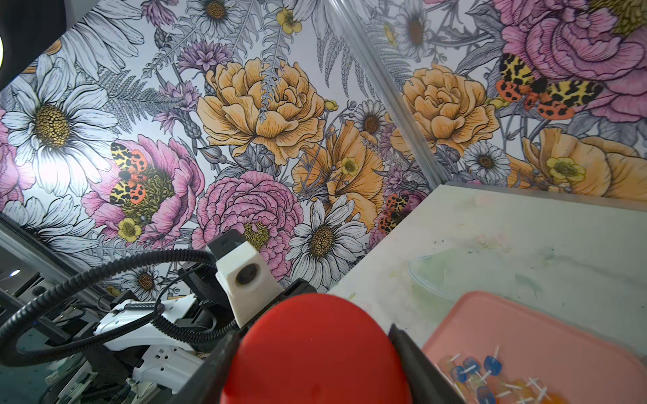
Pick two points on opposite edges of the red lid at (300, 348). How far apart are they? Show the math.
Physical size ≈ 5.1 cm
Endpoints: (239, 348), (394, 348)
Apparent size = 394 − 239 = 155 px
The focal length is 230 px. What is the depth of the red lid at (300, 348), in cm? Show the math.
Distance = focal length × physical size / apparent size = 230 × 5.1 / 155 = 7.6 cm
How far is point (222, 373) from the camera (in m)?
0.065
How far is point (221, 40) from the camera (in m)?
0.594
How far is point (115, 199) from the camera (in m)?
0.610
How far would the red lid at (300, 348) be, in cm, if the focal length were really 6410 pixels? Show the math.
Distance = focal length × physical size / apparent size = 6410 × 5.1 / 155 = 210.9 cm
